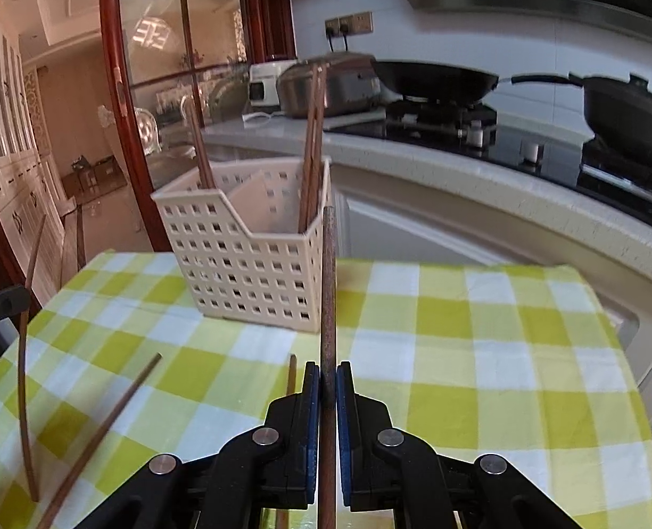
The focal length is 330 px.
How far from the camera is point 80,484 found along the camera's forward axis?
16.9 centimetres

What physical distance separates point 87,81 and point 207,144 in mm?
5203

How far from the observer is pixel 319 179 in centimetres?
28.9

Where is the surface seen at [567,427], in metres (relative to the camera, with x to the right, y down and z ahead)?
(0.195, 0.125, 0.186)

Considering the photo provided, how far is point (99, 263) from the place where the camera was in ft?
1.633

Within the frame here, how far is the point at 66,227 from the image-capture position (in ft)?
10.252

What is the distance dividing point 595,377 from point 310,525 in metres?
0.279

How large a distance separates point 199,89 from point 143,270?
47.97 inches

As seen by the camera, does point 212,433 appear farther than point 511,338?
No

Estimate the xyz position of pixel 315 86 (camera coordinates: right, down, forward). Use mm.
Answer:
(-9, -166, 275)

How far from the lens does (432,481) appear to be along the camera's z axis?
58mm

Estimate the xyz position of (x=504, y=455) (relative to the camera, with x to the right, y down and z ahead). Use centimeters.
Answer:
(13.0, 13.5, 18.2)

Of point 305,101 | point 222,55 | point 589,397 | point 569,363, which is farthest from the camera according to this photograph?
point 222,55

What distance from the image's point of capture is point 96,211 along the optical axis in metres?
3.415

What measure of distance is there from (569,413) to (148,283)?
51.8 centimetres

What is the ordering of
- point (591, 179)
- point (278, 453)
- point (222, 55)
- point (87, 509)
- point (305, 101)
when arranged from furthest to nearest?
point (222, 55) > point (305, 101) > point (591, 179) > point (87, 509) > point (278, 453)

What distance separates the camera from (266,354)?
0.961 ft

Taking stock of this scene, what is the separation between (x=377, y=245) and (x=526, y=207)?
346 mm

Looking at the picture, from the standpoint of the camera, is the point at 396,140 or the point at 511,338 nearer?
the point at 511,338

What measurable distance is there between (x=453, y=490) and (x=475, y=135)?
550 mm

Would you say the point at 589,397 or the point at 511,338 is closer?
the point at 589,397

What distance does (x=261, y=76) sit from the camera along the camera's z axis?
112.8 cm

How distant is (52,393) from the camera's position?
252mm
